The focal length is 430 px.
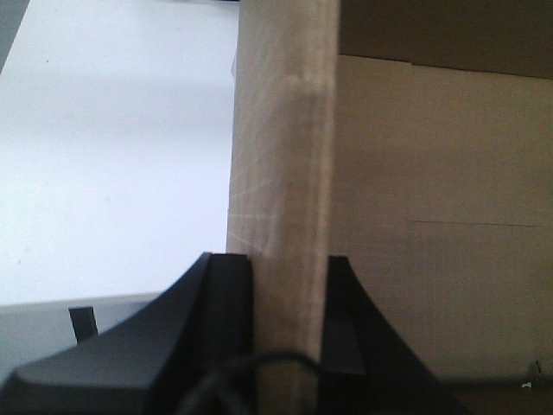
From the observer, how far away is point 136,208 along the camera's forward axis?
1.771 ft

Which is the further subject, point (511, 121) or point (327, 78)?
point (511, 121)

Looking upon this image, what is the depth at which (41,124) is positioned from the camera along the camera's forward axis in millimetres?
585

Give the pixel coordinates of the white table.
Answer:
(112, 156)

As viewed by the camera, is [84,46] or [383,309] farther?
[84,46]

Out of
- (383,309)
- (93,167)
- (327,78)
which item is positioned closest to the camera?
(327,78)

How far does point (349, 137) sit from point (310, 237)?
0.932ft

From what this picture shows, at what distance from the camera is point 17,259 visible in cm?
48.4

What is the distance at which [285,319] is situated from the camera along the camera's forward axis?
76 millimetres

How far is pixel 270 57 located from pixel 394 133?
0.873 feet

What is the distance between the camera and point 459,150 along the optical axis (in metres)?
0.359

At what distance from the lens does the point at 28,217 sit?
511mm

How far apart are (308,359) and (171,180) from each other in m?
0.519

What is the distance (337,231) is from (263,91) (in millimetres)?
229

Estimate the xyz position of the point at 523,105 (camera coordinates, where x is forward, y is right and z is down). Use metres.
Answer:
(0.378, 0.225, -0.073)

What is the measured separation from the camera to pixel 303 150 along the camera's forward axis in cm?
7.2

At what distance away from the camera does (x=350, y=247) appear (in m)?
0.327

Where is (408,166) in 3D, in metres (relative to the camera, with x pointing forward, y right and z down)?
(0.347, 0.114, -0.017)
